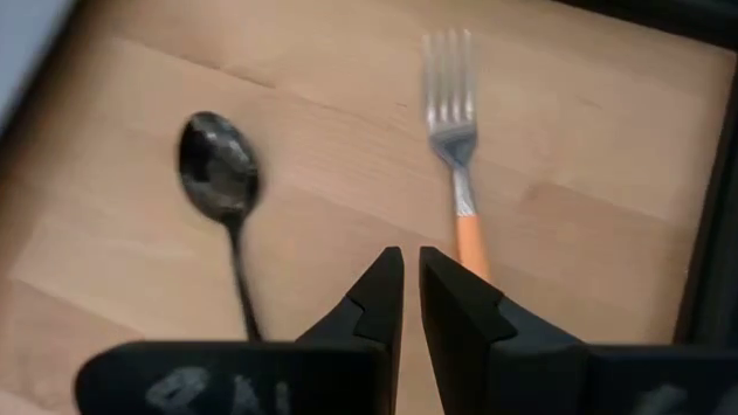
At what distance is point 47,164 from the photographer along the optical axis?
20.0 cm

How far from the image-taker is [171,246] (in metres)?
0.189

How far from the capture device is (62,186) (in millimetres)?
197

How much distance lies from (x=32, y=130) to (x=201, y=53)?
10.0 cm

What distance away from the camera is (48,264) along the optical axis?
18.8 cm

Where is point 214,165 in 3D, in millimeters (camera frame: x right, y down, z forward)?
(-75, -20, 183)

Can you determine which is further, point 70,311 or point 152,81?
point 152,81

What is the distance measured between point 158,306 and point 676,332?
24.7cm

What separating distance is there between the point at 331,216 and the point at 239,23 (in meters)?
0.127

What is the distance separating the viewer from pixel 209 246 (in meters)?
0.189

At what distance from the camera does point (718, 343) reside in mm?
169

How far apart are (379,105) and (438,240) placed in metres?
0.078

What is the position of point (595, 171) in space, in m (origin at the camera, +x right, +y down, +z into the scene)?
(0.118, -0.019, 0.196)

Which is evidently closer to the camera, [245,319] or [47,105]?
[245,319]

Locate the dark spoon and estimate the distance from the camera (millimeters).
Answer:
(223, 184), 184 millimeters

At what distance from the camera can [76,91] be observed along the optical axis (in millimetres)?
210

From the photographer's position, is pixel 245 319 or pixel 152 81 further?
pixel 152 81

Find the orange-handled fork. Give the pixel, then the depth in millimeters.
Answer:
(460, 150), 198 millimeters

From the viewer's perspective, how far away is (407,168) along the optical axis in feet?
0.646
